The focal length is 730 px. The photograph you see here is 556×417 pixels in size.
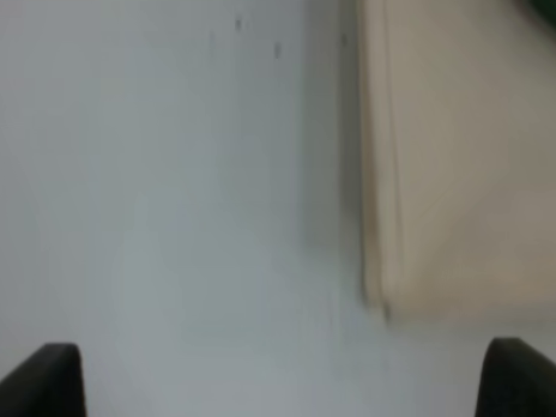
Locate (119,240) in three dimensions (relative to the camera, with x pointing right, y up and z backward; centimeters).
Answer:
(-8.1, -1.6, -36.9)

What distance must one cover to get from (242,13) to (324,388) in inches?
7.62

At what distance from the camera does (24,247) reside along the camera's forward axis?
0.369m

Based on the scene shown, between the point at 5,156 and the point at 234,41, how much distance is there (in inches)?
5.14

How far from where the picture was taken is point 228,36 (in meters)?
0.370

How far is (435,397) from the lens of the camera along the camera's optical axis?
1.205ft

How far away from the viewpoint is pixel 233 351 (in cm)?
36.6

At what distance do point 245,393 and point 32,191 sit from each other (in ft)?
0.488

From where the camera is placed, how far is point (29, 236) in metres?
0.369

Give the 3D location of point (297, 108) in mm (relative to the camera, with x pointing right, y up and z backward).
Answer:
(10, 51, -369)

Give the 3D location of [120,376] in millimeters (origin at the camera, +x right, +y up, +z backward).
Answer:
(-80, -85, -367)

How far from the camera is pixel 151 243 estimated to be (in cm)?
36.9

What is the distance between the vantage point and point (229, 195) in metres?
0.370

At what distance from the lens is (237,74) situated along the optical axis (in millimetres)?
370

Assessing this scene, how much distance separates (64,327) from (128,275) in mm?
42

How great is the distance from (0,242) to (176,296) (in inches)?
3.71

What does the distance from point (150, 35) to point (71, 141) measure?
0.068 m

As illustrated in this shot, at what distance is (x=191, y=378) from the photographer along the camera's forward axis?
0.367 meters
